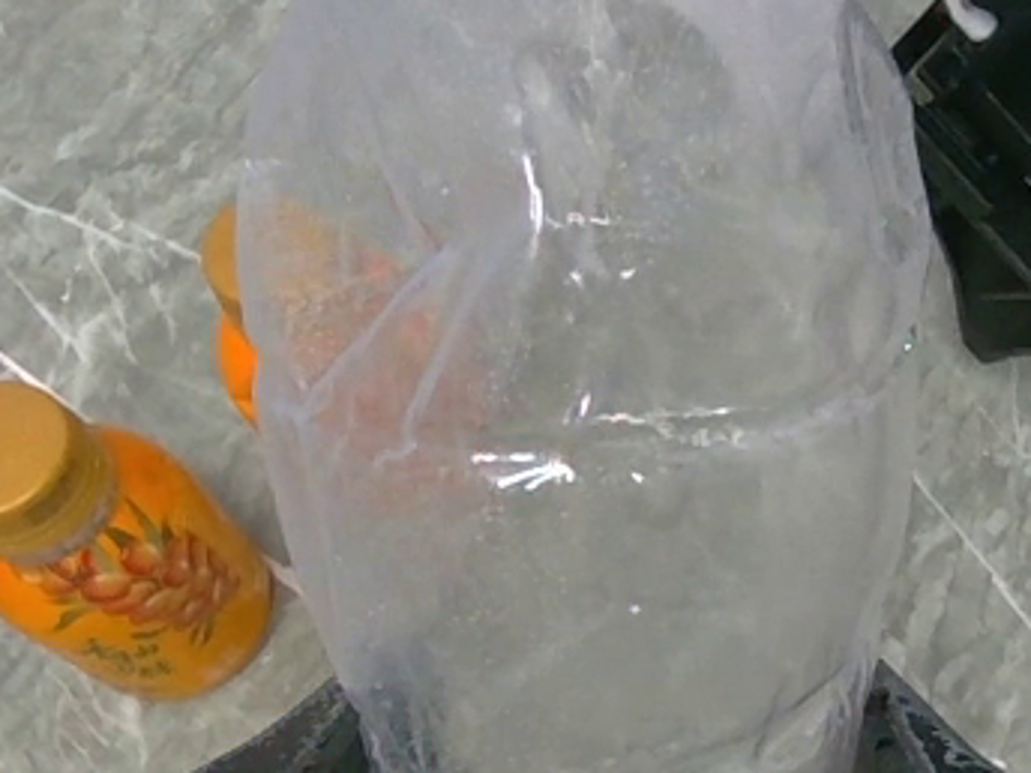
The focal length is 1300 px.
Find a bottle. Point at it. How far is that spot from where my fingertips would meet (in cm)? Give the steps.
Where the fingertips would meet: at (644, 676), depth ≈ 14.9 cm
Bottle: at (115, 561), depth ≈ 33.8 cm
Forward = object depth − fingertip depth = 33.8 − 14.9 = 18.9 cm
Right of the fingertips ≈ -14.6 cm
Down from the fingertips ≈ -0.7 cm
Distance = √(forward² + right² + down²) = √(18.9² + (-14.6)² + (-0.7)²) = 23.9 cm
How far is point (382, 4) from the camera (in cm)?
9.8
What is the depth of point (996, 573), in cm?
42.3
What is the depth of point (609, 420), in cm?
9.8
